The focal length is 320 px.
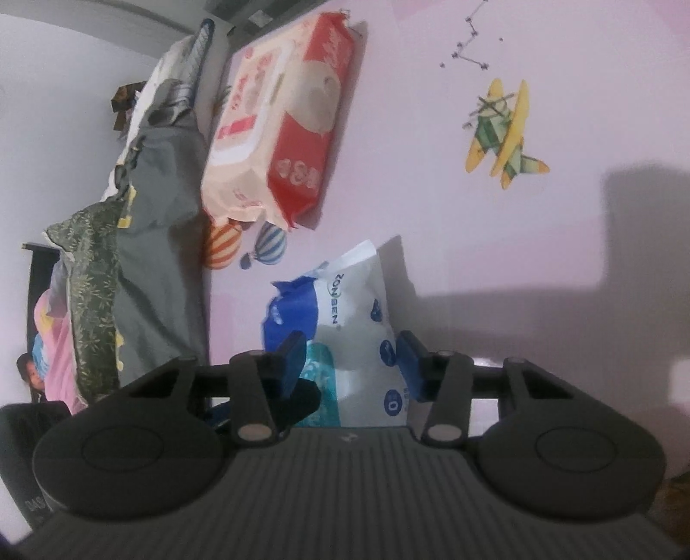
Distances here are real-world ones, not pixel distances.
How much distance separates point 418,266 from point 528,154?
92 millimetres

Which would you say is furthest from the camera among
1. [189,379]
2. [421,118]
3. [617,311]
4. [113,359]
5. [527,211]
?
[113,359]

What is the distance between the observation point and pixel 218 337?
298mm

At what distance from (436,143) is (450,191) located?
0.035m

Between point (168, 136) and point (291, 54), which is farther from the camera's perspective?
point (168, 136)

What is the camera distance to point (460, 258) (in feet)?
0.561

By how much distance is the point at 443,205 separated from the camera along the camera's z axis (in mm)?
180

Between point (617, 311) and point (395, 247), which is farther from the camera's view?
point (395, 247)

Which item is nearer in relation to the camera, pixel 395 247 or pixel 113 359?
pixel 395 247

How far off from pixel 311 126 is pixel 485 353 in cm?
18.7

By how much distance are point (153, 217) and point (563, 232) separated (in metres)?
0.369

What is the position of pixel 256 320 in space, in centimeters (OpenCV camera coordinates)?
(-8.3, 4.7, 27.2)

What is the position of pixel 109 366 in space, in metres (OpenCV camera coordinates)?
(-0.382, 0.158, 0.386)

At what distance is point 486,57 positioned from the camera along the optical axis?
166 millimetres

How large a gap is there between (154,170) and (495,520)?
400mm

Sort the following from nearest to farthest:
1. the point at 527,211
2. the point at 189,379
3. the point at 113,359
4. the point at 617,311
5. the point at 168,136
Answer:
the point at 189,379
the point at 617,311
the point at 527,211
the point at 168,136
the point at 113,359

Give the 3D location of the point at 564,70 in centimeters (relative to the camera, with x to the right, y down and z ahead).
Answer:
(12.6, -11.7, 13.4)

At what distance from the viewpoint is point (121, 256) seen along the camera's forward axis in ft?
1.081

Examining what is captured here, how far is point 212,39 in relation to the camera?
14.33 inches

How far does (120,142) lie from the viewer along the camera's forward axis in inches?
82.77

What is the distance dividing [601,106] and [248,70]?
0.280 meters

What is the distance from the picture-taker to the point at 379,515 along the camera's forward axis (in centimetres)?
3.9

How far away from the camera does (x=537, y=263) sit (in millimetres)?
144
